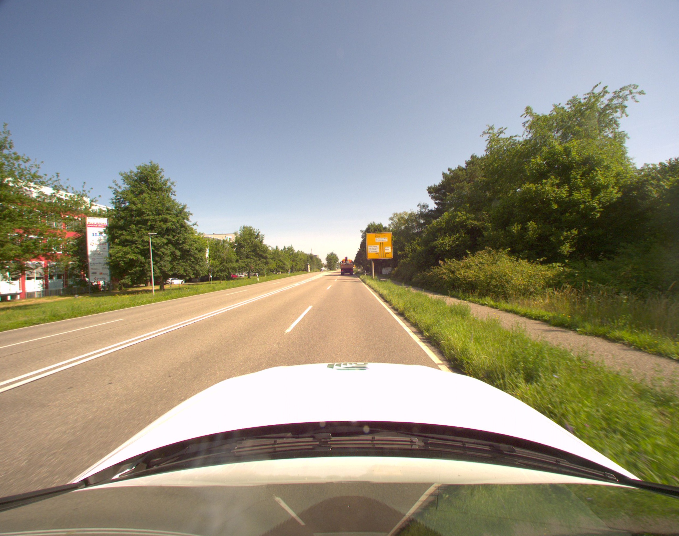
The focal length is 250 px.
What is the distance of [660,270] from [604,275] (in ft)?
5.12

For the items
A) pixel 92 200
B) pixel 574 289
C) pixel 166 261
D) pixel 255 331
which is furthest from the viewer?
pixel 166 261

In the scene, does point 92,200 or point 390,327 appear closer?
point 390,327

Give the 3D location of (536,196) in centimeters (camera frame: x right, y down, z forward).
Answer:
(1132, -407, 1500)

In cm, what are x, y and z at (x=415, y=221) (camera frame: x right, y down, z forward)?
(1163, -731, 4147)

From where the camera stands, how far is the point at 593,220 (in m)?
13.6

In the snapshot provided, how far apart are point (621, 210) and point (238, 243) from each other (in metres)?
56.5

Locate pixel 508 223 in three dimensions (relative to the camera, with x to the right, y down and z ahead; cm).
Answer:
(1212, -310, 1875)

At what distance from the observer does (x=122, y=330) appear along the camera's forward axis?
683 cm

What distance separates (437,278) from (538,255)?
5.52m

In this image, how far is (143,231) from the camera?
81.5ft

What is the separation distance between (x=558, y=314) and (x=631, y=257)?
21.2ft

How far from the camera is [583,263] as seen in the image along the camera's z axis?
13364mm

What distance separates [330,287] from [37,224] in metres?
18.0

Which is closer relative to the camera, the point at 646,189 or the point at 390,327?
the point at 390,327

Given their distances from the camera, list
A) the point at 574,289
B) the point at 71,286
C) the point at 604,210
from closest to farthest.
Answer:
the point at 574,289
the point at 604,210
the point at 71,286

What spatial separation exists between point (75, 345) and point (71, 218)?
18450 mm

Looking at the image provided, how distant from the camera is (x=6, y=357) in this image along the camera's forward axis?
4.93 meters

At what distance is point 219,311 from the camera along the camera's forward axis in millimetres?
9396

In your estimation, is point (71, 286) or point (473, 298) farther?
point (71, 286)

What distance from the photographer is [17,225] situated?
1428cm

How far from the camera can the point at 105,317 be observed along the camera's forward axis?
9921 millimetres

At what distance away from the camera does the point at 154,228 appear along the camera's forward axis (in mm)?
25978
